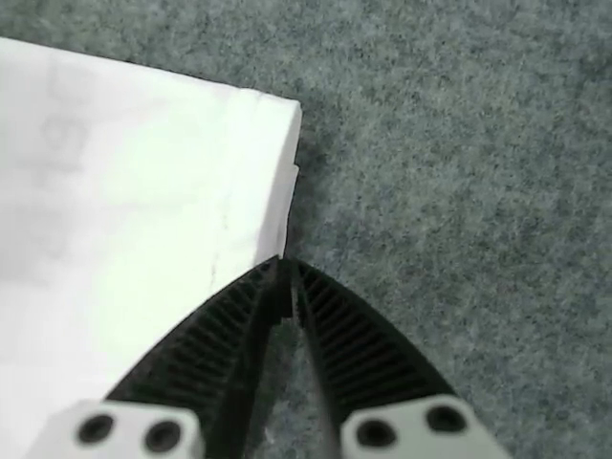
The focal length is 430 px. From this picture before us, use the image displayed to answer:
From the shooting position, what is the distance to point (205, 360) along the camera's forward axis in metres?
0.09

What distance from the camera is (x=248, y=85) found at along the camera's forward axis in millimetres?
149

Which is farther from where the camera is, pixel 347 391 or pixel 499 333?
pixel 499 333

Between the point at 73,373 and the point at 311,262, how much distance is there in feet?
0.28

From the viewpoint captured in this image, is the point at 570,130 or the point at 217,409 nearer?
the point at 217,409

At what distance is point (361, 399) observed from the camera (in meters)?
0.08

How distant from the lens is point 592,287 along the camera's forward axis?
16.0cm

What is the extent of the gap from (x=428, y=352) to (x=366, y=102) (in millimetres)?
93

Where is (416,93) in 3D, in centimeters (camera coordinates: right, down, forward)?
(4.0, -4.5, 15.2)

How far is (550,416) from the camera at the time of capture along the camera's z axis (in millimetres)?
163

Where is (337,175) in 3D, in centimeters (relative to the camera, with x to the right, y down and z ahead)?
(1.3, -1.7, 15.3)

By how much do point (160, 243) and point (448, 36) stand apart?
0.12m

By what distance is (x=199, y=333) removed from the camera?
0.322ft

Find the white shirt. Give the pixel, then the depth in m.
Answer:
(125,191), 0.138 m

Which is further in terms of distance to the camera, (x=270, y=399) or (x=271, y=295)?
(x=270, y=399)

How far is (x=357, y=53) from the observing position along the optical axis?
150 mm

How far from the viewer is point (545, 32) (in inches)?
6.02
